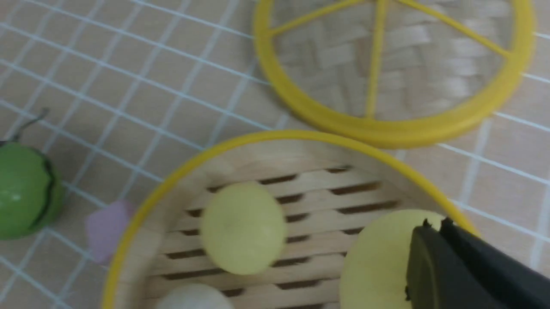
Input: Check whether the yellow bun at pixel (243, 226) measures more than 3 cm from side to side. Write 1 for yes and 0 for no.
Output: 1
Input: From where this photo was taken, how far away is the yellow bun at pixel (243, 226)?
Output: 22.8 cm.
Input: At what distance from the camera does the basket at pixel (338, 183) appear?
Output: 27.4 cm.
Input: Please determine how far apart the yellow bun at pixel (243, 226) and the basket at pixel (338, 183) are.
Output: 8.1 cm.
